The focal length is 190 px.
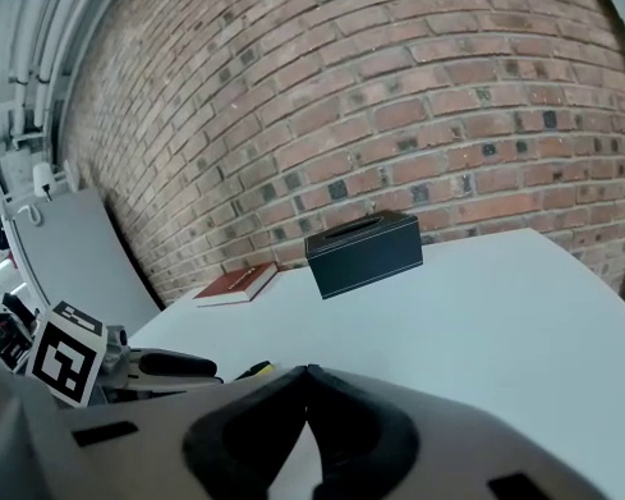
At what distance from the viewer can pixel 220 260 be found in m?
0.66

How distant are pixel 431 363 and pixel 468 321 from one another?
0.07 m

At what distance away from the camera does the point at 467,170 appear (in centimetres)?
33.1

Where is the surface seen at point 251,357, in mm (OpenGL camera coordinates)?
(-96, -166, -266)

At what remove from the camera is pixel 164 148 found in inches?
21.35

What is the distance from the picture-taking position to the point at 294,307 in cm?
36.0

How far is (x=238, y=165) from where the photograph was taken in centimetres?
49.2

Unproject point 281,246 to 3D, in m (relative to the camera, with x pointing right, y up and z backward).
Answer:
(-0.088, 0.012, -0.552)

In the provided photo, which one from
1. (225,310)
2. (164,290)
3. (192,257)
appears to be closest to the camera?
(225,310)

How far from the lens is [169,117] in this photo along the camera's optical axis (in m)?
0.49

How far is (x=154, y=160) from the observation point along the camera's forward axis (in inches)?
22.64

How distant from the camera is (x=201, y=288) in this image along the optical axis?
2.479 feet

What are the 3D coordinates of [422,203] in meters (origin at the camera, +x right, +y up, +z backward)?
(0.239, 0.104, -0.391)

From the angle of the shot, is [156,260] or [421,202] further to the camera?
[156,260]

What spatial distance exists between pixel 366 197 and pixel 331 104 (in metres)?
0.22

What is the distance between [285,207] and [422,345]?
0.43 meters

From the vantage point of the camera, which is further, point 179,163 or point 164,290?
point 164,290

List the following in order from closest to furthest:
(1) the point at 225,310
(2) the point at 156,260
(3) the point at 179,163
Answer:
1. (1) the point at 225,310
2. (3) the point at 179,163
3. (2) the point at 156,260

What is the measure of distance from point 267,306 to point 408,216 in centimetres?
33.0

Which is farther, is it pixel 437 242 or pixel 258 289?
pixel 258 289

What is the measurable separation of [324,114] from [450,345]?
467mm

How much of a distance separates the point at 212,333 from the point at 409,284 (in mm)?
408

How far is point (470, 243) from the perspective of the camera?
1.095ft
